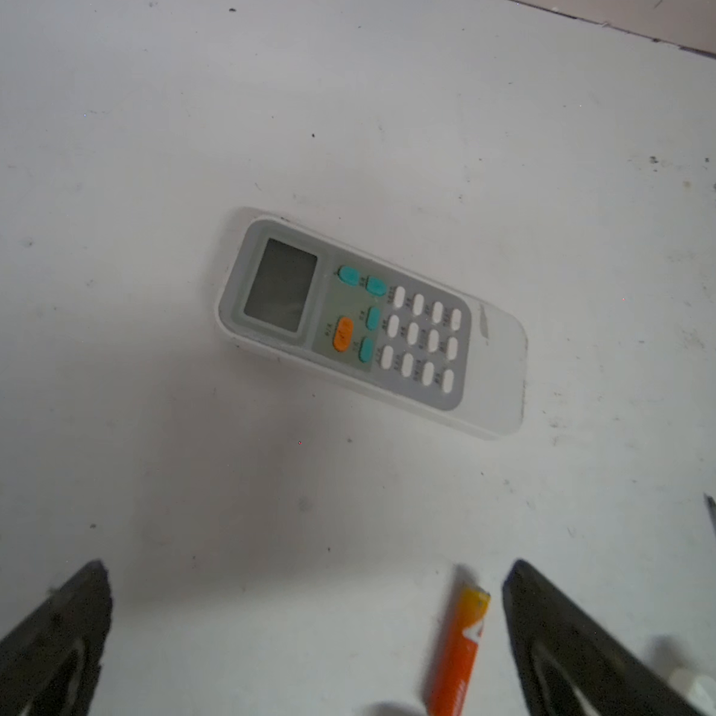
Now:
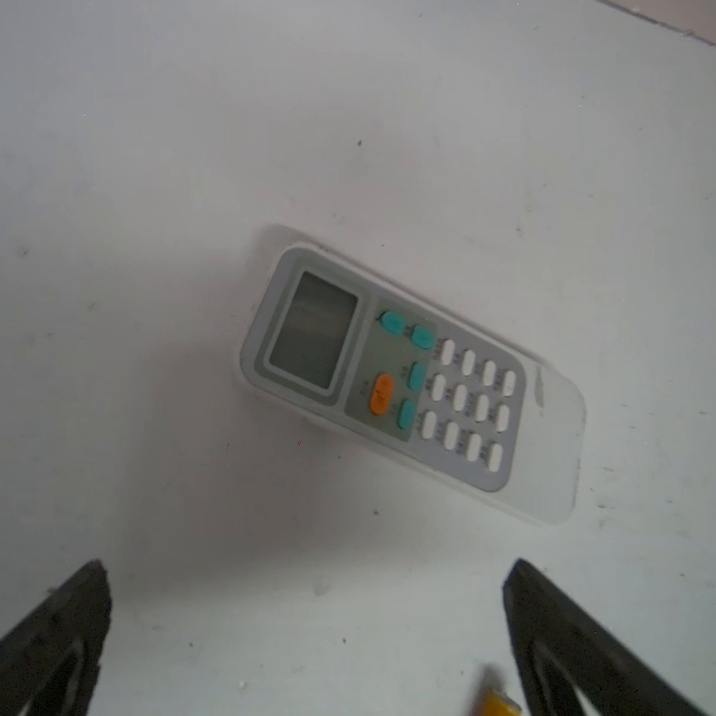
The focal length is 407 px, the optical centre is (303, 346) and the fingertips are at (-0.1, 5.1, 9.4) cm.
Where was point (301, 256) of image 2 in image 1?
[266, 225]
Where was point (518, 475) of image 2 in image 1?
[469, 395]
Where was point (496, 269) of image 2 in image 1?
[441, 231]
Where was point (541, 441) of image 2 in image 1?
[488, 366]
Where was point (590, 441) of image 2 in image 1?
[537, 368]
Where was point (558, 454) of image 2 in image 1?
[505, 376]
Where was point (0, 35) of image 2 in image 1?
out of view
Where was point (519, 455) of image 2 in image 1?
[469, 378]
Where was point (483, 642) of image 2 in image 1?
[454, 545]
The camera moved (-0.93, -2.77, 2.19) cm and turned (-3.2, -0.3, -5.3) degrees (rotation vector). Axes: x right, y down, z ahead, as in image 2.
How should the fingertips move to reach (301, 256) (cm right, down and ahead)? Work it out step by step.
Same point in image 1: (266, 225)
Lens distortion: small
Corrected for the turn = (266, 225) rotated by (3.2, 0.3, 5.3) degrees = (280, 197)
Parallax in y = 197 - 256 = -59 px
Pixels from centre = 197 - 346 = -149 px
Depth = (focal length * move down - pixels from centre * move ahead) / parallax = (407 * (-2.77) - (-149) * 2.19) / (-59) = (-1127.39 - (-326.31)) / (-59) = -801.08 / (-59) = 13.6 cm
Right of the camera ~ -0.1 cm
Down from the camera ~ -2.8 cm
Offset = (right, down, depth) - fingertips = (-0.1, -2.8, 13.6) - (-0.1, 5.1, 9.4) = (0.0, -7.9, 4.2) cm
Would the fingertips close on that exact spot? no
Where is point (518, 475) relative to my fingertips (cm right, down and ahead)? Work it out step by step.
Same point in image 1: (469, 395)
Lens distortion: small
Corrected for the turn = (469, 395) rotated by (3.2, 0.3, 5.3) degrees = (466, 387)
Parallax in y = 387 - 475 = -88 px
Pixels from centre = 387 - 346 = 41 px
Depth = (focal length * move down - pixels from centre * move ahead) / parallax = (407 * (-2.77) - 41 * 2.19) / (-88) = (-1127.39 - 89.79) / (-88) = -1217.18 / (-88) = 13.8 cm
Right of the camera ~ 7.2 cm
Down from the camera ~ 4.1 cm
Offset = (right, down, depth) - fingertips = (7.2, 4.1, 13.8) - (-0.1, 5.1, 9.4) = (7.3, -1.0, 4.4) cm
Would the fingertips close on that exact spot? no
